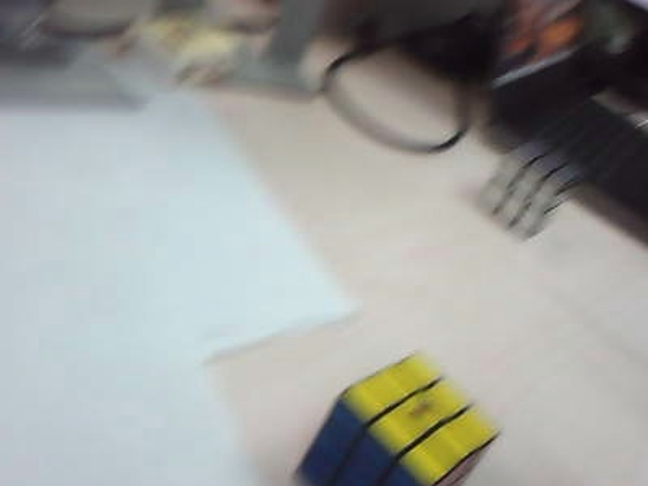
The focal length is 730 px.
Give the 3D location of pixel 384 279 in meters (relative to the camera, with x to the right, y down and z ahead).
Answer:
(0.042, 0.025, 0.509)

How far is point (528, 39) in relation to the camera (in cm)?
84.5

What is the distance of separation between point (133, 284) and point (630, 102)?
103.2 centimetres

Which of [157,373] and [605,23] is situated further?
[605,23]

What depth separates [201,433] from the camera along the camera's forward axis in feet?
1.14

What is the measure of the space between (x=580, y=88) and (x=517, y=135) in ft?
1.10

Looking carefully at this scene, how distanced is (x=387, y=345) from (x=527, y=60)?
20.98 inches

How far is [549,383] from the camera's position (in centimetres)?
48.0

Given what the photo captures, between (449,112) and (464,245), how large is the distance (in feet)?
0.92

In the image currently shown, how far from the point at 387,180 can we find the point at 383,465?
357 millimetres

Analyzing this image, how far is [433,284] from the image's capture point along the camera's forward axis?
1.727ft

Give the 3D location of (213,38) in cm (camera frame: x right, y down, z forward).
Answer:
(-9.2, -17.2, 64.4)

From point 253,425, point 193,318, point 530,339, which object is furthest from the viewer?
point 530,339

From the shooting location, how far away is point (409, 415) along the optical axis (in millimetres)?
321

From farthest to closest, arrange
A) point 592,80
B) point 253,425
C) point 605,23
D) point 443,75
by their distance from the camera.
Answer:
point 605,23
point 592,80
point 443,75
point 253,425

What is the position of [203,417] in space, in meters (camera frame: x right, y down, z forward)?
(-0.058, 0.084, 0.355)

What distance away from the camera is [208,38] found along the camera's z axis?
64.1 centimetres

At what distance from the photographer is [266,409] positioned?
37.3 cm

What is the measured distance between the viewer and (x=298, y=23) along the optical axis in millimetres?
716

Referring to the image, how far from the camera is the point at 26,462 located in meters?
0.30

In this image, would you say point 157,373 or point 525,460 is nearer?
point 157,373

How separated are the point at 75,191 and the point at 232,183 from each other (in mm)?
111

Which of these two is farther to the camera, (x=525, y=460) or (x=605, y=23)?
(x=605, y=23)
